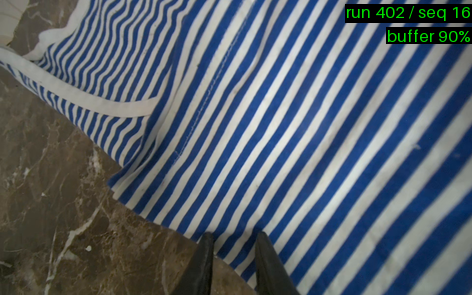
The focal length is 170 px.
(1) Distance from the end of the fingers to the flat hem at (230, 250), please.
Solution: approximately 0.5 inches
